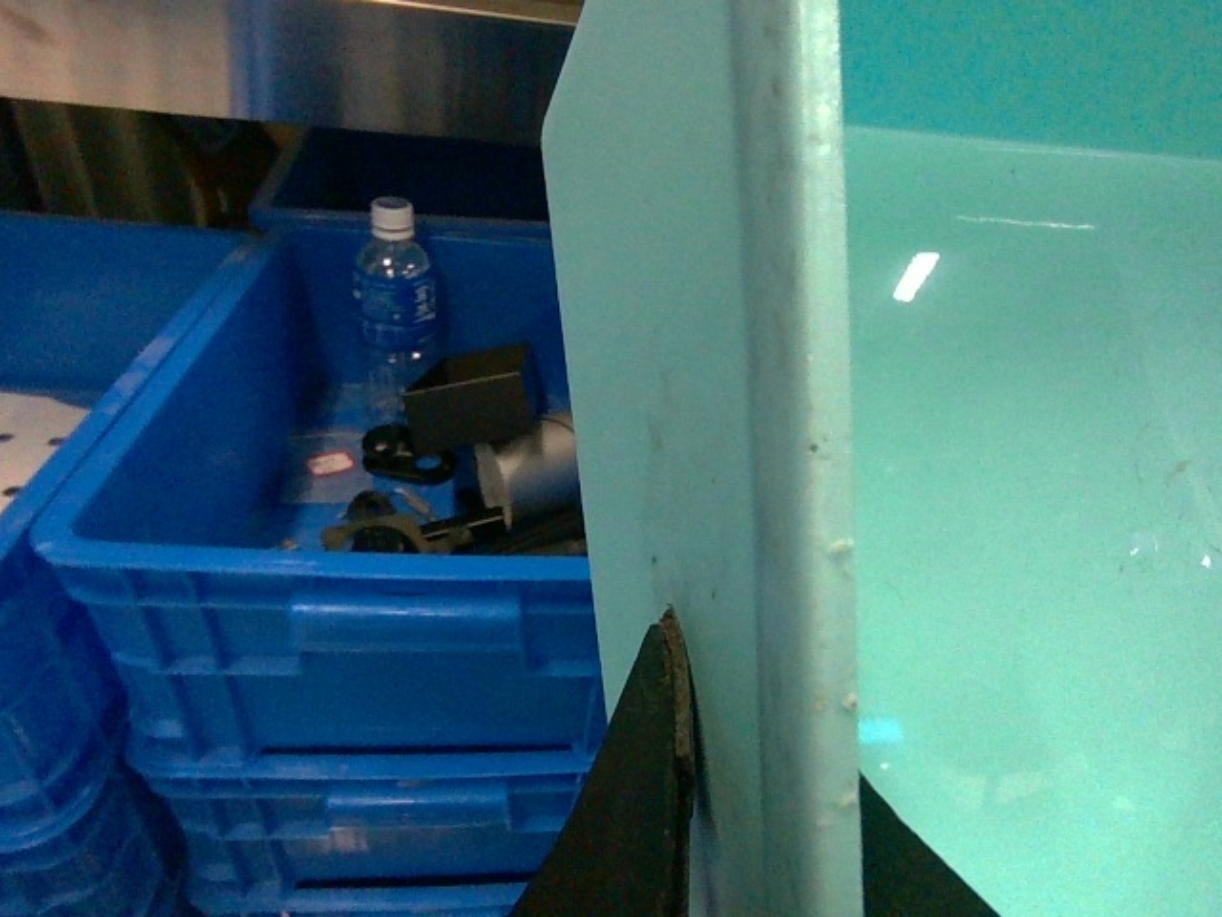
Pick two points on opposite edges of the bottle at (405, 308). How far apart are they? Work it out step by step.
Real size ≈ 6.0 cm
Opposite edges: (360, 313), (435, 305)
Apparent size = √((435 − 360)² + (313 − 305)²) = 75 px
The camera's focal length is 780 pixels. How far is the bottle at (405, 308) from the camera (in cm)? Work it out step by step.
Depth = focal length × real size / apparent size = 780 × 6.0 / 75 = 62.4 cm
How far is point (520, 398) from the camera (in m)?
0.556
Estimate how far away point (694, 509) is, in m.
0.085
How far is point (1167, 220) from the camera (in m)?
0.201
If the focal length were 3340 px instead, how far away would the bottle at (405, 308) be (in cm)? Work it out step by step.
Depth = focal length × real size / apparent size = 3340 × 6.0 / 75 = 267.2 cm
